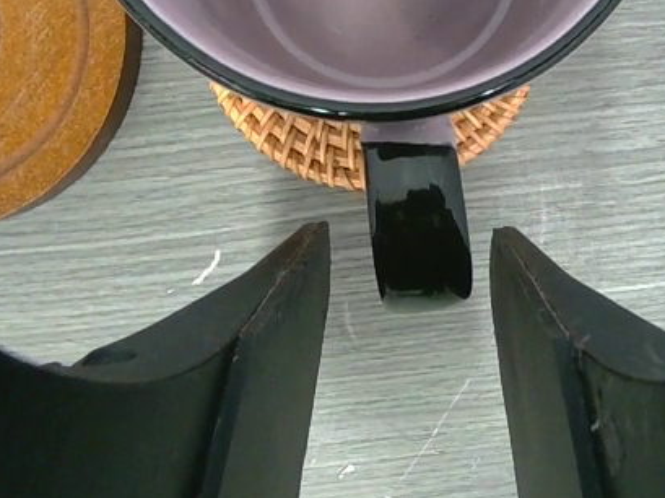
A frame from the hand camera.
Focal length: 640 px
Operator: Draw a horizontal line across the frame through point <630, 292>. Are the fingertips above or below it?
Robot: Above
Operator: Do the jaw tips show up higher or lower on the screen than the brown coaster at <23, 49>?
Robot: Lower
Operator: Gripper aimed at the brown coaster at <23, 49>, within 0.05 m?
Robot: Nope
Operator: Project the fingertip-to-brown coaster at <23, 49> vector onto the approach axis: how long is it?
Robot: About 0.049 m
